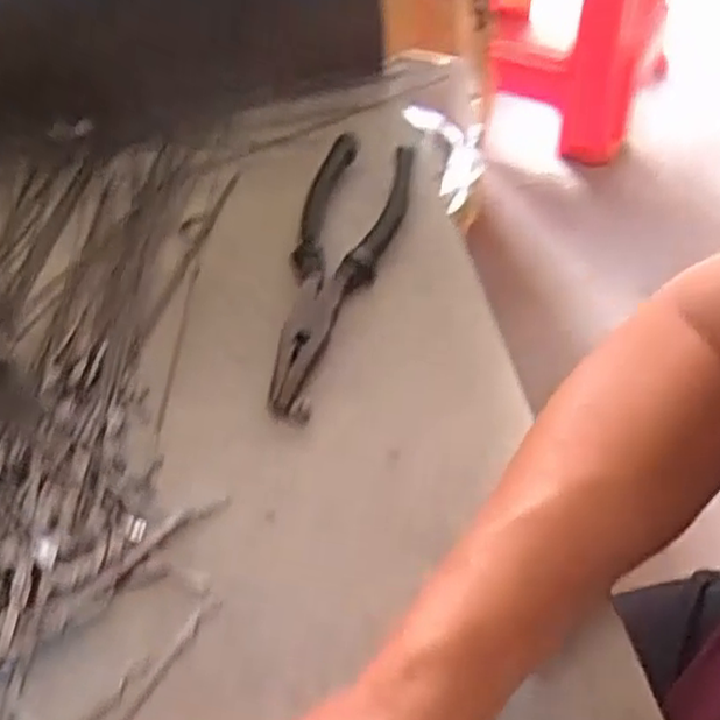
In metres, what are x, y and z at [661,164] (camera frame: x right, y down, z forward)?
(0.655, -0.424, 1.849)

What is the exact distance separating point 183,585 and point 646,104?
161.3 cm

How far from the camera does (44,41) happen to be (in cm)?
69.0

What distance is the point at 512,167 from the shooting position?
1563 mm

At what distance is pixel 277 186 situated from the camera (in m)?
0.494

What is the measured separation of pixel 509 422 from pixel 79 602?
0.672 feet

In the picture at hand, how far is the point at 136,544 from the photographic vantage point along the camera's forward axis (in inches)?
14.19

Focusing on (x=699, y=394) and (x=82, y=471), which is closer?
(x=699, y=394)

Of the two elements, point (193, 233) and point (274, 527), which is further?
point (193, 233)

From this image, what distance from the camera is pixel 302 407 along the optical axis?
1.299 feet

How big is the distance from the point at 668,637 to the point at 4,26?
2.097 ft

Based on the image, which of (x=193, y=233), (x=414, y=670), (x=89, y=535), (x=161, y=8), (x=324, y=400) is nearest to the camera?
(x=414, y=670)

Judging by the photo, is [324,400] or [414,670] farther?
[324,400]

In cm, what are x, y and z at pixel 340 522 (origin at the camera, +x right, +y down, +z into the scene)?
(-0.8, 7.1, 36.5)

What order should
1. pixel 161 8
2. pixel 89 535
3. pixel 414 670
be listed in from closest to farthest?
pixel 414 670 → pixel 89 535 → pixel 161 8

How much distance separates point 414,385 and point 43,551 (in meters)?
0.181

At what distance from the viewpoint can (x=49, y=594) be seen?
0.344m

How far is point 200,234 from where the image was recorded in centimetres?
47.0

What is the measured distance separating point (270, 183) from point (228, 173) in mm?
29

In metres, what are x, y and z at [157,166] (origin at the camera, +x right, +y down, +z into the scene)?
(-0.118, -0.113, 0.487)

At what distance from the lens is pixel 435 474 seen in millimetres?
379

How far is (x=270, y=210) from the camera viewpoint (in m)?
0.491

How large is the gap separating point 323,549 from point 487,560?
111 millimetres
